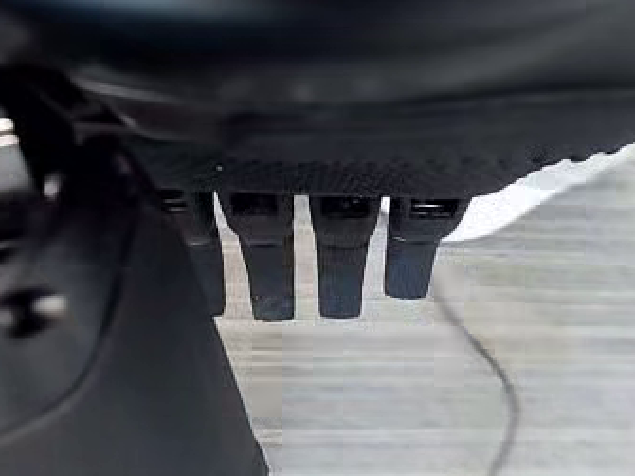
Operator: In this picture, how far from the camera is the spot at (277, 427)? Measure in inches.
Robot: 24.0
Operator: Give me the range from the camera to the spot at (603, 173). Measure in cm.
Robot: 68.8
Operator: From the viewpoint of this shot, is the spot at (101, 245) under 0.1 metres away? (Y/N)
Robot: Y.
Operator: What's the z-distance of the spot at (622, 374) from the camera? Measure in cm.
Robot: 64.1
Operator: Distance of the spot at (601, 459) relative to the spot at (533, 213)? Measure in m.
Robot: 0.289
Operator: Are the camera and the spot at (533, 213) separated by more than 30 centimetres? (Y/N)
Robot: Y.
